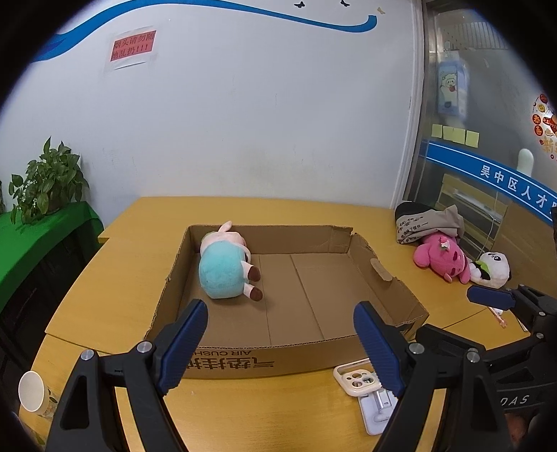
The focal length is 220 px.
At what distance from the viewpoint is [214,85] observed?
75.6cm

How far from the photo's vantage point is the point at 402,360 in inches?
2.46

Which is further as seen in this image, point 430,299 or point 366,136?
point 366,136

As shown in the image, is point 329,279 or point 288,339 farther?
point 329,279

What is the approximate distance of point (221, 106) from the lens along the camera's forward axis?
2.631ft

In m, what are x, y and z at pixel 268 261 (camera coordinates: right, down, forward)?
(-0.025, 0.088, 0.548)

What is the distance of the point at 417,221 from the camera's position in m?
0.718

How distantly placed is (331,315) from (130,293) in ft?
1.406

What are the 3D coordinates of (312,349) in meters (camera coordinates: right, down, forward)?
(0.045, 0.161, 0.254)

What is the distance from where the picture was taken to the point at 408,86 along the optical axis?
33.24 inches

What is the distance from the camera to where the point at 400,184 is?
108.7 centimetres

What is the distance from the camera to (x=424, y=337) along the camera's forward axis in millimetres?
109

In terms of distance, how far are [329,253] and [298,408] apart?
1.433 feet

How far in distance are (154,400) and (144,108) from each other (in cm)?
105.0

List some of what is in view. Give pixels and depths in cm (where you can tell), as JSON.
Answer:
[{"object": "pink plush", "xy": [442, 257], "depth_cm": 54.1}, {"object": "open cardboard box", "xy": [243, 362], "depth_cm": 24.4}, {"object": "cream phone case", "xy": [354, 378], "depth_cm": 25.2}, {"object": "panda plush", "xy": [494, 269]}, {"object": "folded cloth", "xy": [426, 223], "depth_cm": 68.4}, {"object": "paper cup", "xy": [33, 391]}]

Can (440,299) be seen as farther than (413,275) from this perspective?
No

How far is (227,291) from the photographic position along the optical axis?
37.5 centimetres

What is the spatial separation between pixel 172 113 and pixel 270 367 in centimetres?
95.8
